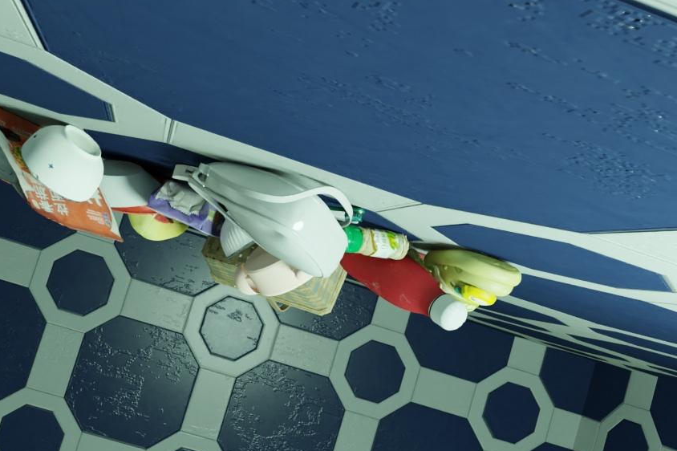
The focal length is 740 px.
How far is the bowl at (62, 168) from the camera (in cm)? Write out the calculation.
Edges: (24, 162), (103, 162)
Real size across the view ≈ 10.7 cm
Size in the image = 103 - 24 = 79 px
Depth = focal length · real size / size in the image = 740 · 10.7 / 79 = 100.2 cm
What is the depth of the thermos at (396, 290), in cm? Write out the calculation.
Edges: (346, 253), (458, 328)
Real size across the view ≈ 19.7 cm
Size in the image = √((458 - 346)² + (328 - 253)²) = 135 px
Depth = focal length · real size / size in the image = 740 · 19.7 / 135 = 108.0 cm
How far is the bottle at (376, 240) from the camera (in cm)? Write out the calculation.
Edges: (347, 238), (409, 248)
Real size across the view ≈ 8.9 cm
Size in the image = √((409 - 347)² + (248 - 238)²) = 63 px
Depth = focal length · real size / size in the image = 740 · 8.9 / 63 = 104.5 cm
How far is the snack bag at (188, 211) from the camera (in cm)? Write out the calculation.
Edges: (152, 193), (221, 223)
Real size across the view ≈ 11.8 cm
Size in the image = √((221 - 152)² + (223 - 193)²) = 75 px
Depth = focal length · real size / size in the image = 740 · 11.8 / 75 = 116.4 cm
